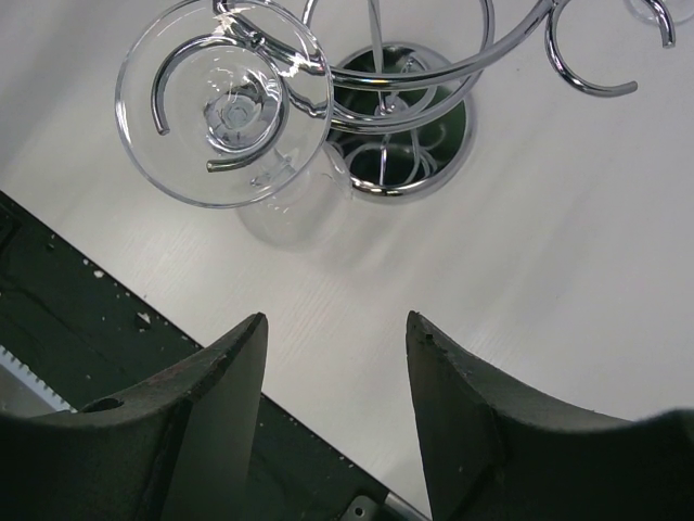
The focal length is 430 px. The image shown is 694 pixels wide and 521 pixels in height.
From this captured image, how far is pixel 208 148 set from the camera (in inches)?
5.40

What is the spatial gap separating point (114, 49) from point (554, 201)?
452 mm

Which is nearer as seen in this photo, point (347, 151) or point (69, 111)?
point (347, 151)

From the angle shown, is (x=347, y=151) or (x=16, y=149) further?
(x=16, y=149)

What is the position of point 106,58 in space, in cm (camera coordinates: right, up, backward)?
(-24.3, 20.8, -42.5)

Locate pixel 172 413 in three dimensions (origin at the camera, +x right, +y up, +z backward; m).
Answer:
(-0.028, -0.024, -0.068)

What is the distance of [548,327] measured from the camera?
36.4 centimetres

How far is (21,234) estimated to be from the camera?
415 millimetres

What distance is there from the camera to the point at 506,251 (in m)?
0.373

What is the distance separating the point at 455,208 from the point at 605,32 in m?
0.211

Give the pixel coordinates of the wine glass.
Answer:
[222,109]

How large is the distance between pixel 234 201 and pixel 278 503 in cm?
32.6

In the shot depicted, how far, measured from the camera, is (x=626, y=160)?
0.370m

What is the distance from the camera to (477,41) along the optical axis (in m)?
0.392

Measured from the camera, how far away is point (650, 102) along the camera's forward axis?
0.372m

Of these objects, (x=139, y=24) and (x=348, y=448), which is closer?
(x=348, y=448)

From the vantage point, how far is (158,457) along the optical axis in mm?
61

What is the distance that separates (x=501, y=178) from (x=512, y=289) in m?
0.099
